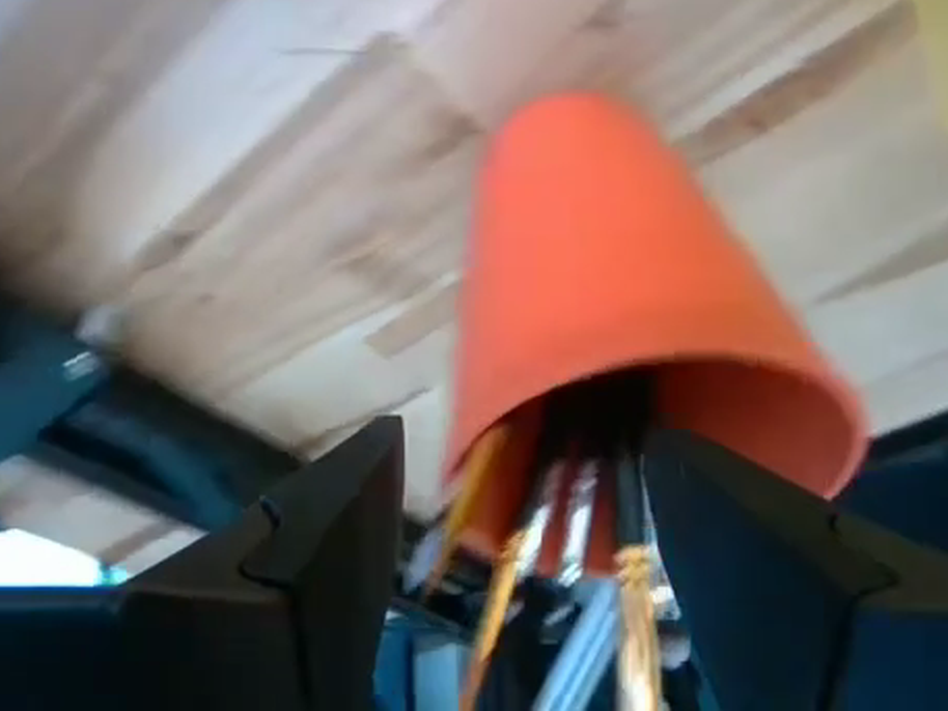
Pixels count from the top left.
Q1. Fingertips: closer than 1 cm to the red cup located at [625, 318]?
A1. No.

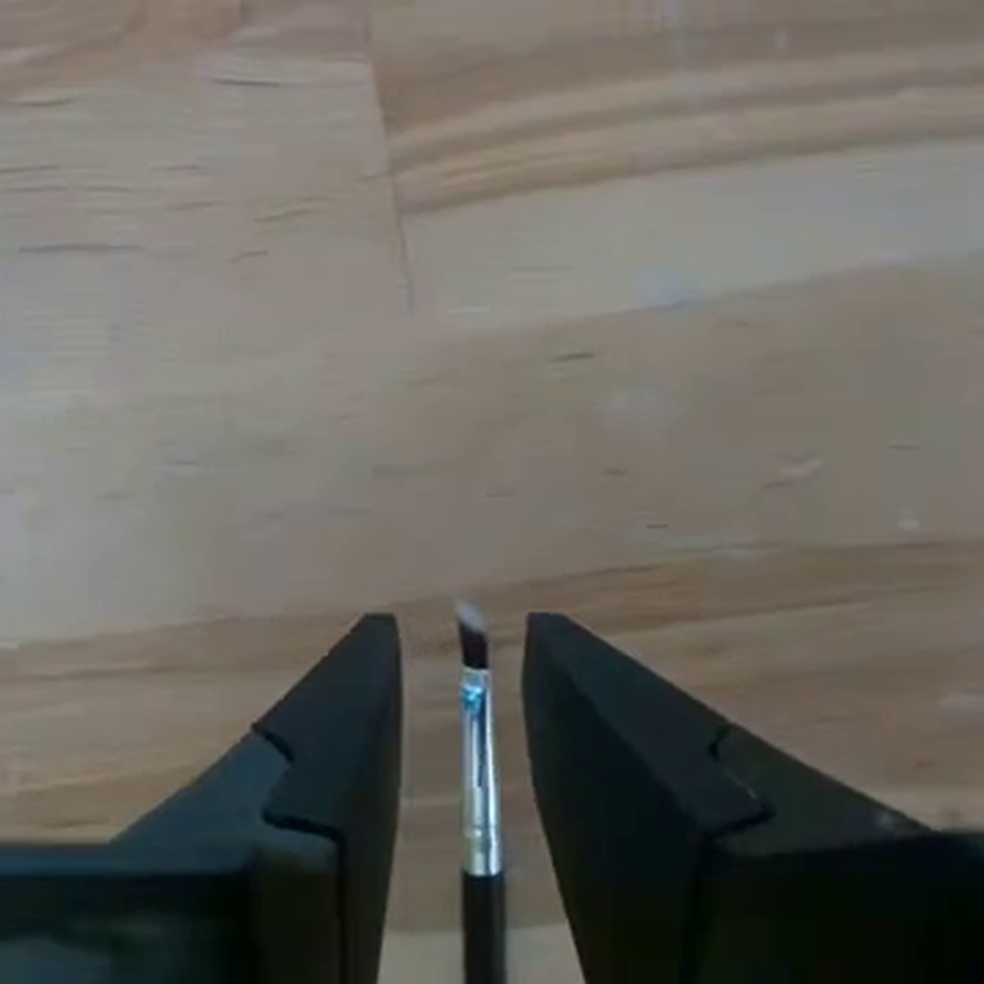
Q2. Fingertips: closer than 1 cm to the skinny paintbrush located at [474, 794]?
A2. No.

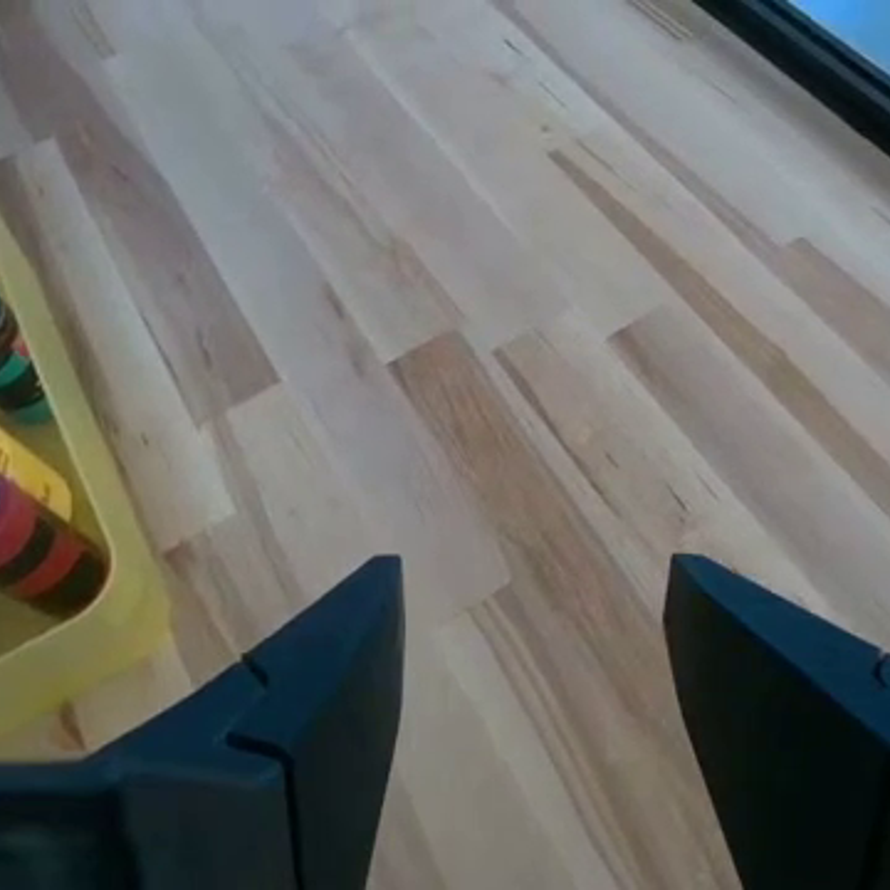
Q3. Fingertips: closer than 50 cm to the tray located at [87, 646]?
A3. Yes.

